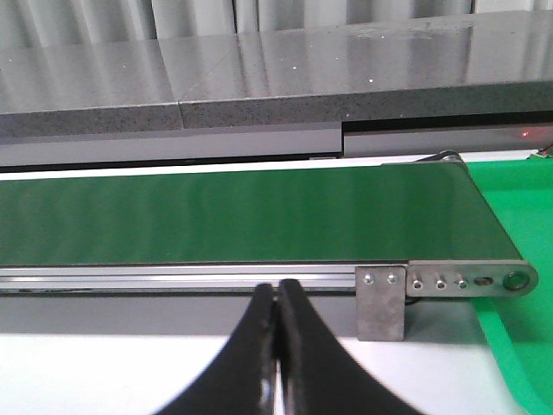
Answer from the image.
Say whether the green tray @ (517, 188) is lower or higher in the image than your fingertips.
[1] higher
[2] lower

1

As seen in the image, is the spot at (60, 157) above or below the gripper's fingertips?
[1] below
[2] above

2

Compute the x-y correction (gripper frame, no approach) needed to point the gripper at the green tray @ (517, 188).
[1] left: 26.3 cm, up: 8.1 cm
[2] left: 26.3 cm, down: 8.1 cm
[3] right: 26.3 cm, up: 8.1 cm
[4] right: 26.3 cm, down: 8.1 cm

4

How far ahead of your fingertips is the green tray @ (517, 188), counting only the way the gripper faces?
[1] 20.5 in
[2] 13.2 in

2

